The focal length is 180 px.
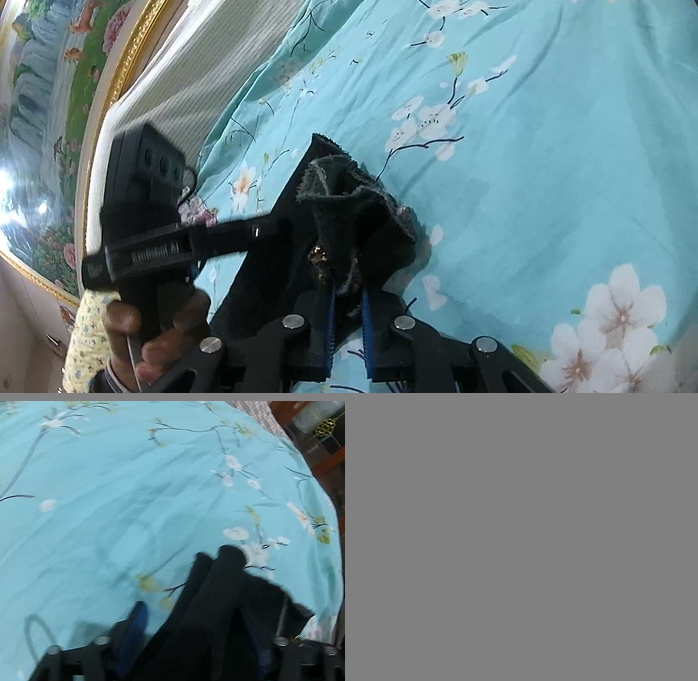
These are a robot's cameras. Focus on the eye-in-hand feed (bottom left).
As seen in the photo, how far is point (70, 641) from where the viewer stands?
0.086m

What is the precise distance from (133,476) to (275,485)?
0.714ft

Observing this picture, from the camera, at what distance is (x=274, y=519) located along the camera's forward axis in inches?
8.03

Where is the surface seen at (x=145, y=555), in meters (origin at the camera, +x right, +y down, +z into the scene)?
(-0.019, 0.010, 0.126)

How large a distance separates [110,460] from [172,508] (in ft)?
0.235

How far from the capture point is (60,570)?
100 mm

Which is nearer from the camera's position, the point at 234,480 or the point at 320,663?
the point at 320,663

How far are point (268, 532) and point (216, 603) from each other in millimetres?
125

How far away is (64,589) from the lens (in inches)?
3.84

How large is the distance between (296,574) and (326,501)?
28.5 cm

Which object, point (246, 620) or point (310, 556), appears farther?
point (310, 556)

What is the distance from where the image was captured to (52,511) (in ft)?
0.360

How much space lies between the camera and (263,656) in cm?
5.8

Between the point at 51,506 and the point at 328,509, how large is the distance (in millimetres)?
492

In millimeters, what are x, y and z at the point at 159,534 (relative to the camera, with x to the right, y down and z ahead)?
(-10, -5, 136)

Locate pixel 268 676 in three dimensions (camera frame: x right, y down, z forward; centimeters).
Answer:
(3.9, 5.6, 5.1)

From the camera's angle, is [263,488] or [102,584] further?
[263,488]

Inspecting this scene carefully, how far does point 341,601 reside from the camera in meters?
0.210

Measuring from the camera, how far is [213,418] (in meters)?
0.245

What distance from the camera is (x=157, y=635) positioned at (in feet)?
0.354

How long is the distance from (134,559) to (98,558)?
25 mm

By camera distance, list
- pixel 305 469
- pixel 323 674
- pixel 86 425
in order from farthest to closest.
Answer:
1. pixel 305 469
2. pixel 86 425
3. pixel 323 674

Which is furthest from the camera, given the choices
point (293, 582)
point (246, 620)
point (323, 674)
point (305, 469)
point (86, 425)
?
point (305, 469)
